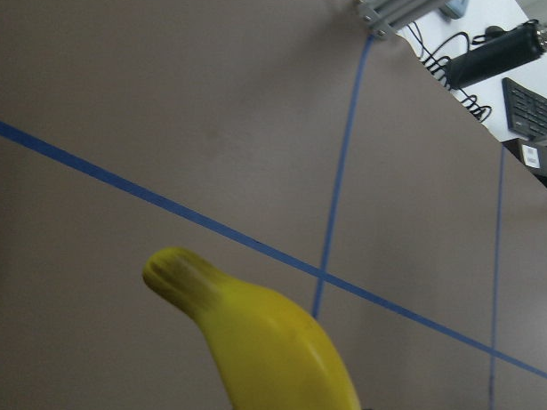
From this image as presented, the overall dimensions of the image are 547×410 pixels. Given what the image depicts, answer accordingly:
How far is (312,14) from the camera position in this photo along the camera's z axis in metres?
0.532

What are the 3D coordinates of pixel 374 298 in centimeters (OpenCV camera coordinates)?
(12.9, 11.9, 52.6)

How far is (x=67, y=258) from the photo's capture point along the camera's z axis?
322 mm

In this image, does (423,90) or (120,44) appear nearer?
(120,44)

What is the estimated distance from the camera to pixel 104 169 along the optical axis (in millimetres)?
348

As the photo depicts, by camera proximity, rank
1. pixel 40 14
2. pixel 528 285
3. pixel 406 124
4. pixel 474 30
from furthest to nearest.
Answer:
pixel 474 30 > pixel 528 285 > pixel 406 124 > pixel 40 14

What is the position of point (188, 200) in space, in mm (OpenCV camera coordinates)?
(-81, -4, 390)

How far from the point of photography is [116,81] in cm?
36.6

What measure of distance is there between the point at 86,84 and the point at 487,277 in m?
0.671

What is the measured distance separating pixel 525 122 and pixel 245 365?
1.234 metres

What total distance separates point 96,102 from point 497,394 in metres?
0.721

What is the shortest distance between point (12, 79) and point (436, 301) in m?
0.576

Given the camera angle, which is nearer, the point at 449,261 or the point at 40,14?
the point at 40,14

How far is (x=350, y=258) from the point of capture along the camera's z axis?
1.673 ft

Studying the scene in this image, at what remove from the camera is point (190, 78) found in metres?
0.411

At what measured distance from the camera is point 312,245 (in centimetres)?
47.5

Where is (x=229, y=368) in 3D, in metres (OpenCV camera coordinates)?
(-0.014, 0.052, 0.131)

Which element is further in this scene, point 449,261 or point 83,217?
point 449,261

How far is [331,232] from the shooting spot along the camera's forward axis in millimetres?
496

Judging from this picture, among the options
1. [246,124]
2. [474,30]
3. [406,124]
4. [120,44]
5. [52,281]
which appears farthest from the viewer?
[474,30]

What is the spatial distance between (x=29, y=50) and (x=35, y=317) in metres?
0.208

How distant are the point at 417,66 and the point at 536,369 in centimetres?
59.6

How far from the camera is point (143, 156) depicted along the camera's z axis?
37.1 cm
